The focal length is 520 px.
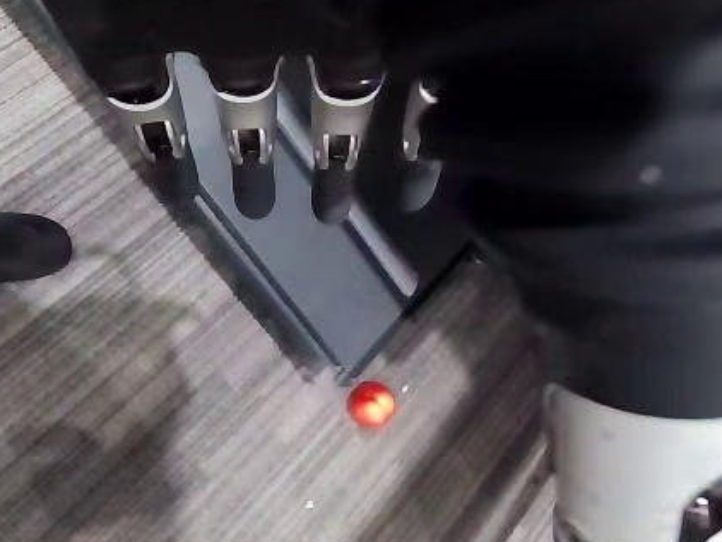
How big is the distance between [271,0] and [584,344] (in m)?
0.064

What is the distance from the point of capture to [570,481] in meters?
0.098

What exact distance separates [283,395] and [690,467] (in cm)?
60.9

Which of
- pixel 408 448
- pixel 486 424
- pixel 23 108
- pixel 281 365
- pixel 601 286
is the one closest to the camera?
pixel 601 286

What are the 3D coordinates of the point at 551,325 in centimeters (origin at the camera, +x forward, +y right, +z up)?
(7.9, 2.8, -0.8)

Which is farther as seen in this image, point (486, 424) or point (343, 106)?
point (486, 424)

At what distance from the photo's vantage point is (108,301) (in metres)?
0.558

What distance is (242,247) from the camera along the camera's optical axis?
1.706 ft

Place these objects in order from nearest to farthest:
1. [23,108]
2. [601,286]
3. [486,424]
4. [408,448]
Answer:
[601,286] < [23,108] < [408,448] < [486,424]

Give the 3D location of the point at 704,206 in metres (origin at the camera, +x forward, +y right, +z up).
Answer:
(0.058, 0.035, 0.006)

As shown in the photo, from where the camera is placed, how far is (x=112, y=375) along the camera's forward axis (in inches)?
21.74

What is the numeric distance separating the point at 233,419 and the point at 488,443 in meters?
0.427

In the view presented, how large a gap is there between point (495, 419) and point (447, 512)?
0.546ft

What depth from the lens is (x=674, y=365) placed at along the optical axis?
73 mm

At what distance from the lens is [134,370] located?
0.565 meters

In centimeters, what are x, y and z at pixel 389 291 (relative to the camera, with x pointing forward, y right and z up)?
(60.3, 3.2, -2.4)

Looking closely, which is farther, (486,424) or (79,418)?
(486,424)

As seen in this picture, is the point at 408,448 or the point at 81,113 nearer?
the point at 81,113

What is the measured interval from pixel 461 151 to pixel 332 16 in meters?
0.025

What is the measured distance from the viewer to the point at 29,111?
1.745ft

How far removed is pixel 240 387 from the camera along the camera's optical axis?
630 millimetres

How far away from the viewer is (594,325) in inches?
2.93

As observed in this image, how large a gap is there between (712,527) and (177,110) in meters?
0.140
